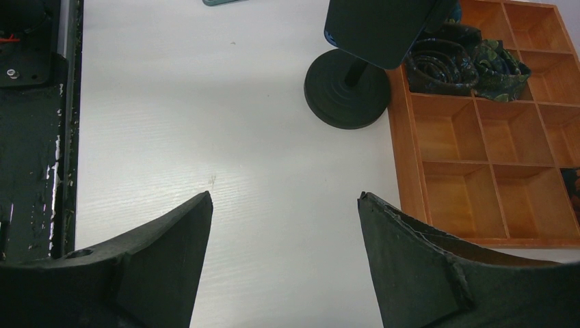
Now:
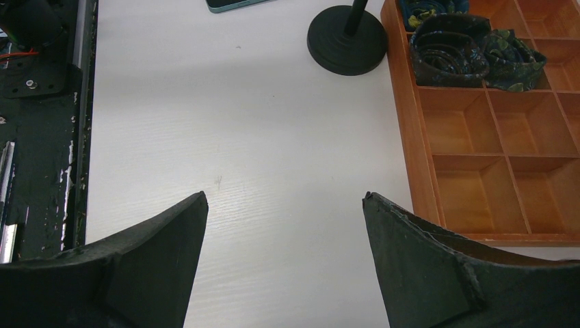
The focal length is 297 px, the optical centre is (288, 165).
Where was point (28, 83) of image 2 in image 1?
[9, 73]
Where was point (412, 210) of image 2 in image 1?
[403, 212]
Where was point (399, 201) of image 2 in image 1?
[391, 202]
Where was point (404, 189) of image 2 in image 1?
[394, 195]
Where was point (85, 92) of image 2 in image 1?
[71, 83]
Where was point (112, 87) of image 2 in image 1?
[101, 80]
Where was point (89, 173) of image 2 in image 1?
[77, 170]
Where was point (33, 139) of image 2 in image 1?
[15, 132]
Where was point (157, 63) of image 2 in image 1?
[148, 56]
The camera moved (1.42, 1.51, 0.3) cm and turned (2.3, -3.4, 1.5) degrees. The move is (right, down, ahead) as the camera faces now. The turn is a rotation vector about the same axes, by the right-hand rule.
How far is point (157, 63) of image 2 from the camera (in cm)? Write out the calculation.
Same point in image 1: (148, 56)
Lens distortion: small
Without the rotation = (148, 56) rotated by (-2.3, 3.4, -1.5) degrees = (168, 75)
Disparity in y = 75 − 63 = 12 px
Pixels from centre = 75 − 165 = -90 px
Depth = (focal length × move down − pixels from centre × move ahead) / disparity = (297 × 1.51 − (-90) × 0.3) / 12 = (448.47 − (-27)) / 12 = 475.47 / 12 = 39.6 cm
